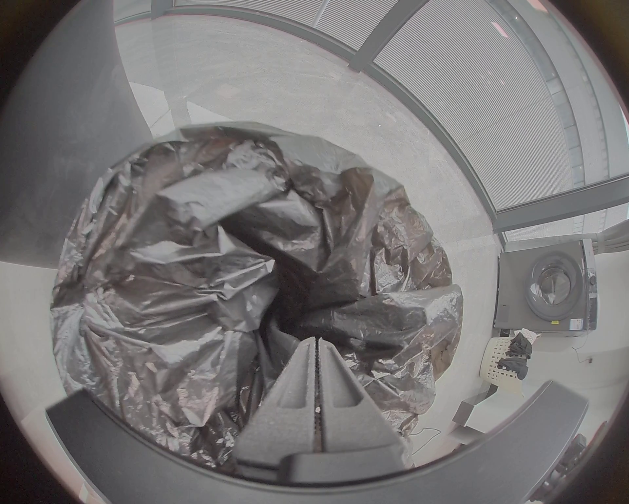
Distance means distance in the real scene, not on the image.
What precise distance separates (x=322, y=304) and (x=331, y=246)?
0.05 m

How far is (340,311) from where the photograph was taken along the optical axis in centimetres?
11.4

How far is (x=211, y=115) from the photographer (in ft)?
0.99

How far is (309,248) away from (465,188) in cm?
117.2

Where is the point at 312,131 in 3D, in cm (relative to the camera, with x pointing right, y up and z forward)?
(-0.7, 32.6, 39.7)

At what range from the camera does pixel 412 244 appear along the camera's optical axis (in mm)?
107

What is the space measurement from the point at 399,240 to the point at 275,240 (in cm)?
8.1

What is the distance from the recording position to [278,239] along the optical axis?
0.348ft

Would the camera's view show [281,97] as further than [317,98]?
No

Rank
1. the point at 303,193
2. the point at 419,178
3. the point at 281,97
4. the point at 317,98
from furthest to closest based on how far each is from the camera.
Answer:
the point at 419,178 > the point at 317,98 > the point at 281,97 > the point at 303,193

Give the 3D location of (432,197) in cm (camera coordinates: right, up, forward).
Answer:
(46.7, 21.8, 57.0)

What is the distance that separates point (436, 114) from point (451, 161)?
0.28m

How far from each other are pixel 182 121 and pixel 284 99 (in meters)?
0.28

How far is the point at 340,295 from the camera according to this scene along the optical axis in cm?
11.0

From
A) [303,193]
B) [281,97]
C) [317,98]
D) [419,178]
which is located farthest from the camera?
[419,178]

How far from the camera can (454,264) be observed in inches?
22.72

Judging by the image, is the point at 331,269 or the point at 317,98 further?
the point at 317,98

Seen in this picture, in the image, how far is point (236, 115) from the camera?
32.5 centimetres

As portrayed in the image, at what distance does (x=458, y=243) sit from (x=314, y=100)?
31.59 inches

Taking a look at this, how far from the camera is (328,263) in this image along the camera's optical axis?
0.11 meters

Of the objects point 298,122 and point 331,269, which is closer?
point 331,269

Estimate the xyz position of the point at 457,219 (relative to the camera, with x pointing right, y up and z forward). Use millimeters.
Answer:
(669, 157, 642)

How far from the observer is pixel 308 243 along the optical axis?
0.350ft
